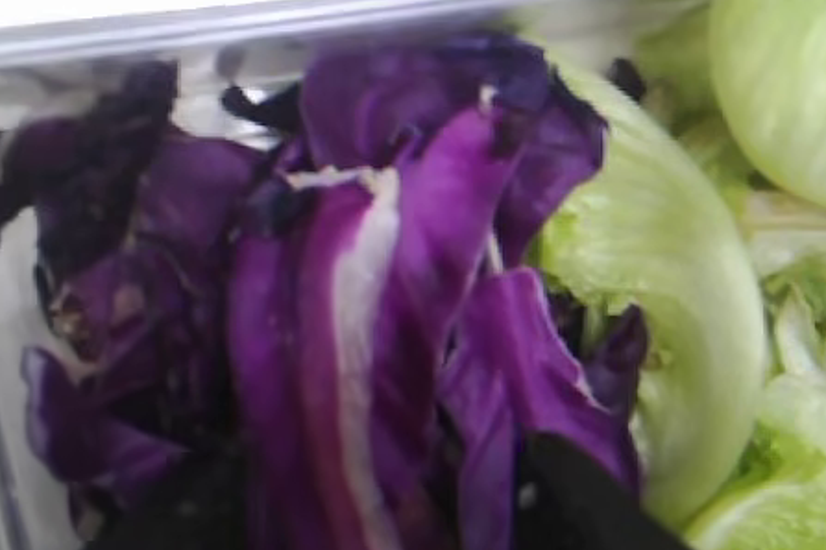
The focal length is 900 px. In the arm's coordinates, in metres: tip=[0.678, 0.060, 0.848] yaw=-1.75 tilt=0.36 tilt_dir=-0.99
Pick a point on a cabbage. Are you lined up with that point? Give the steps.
Cabbage: pixel (374, 392)
Spot straight below the gripper: (359, 470)
Offset right in the image ≈ 0.003 m
Offset up in the image ≈ 0.011 m
Image right, in the arm's axes = (cos(yaw), sin(yaw)) = (cos(-1.75), sin(-1.75)) = (-0.178, -0.984)
Image up, in the arm's axes = (-sin(yaw), cos(yaw)) = (0.984, -0.178)
Move = offset right × image right + offset up × image up = 0.003 × (-0.178, -0.984) + 0.011 × (0.984, -0.178) = (0.010, -0.005) m
New position = tip + move = (0.678, 0.060) + (0.010, -0.005) = (0.688, 0.055) m
Distance to move = √(0.010² + (-0.005)²) = 0.011 m
Lined up (within 0.02 m)? 0.011 < 0.02, so yes
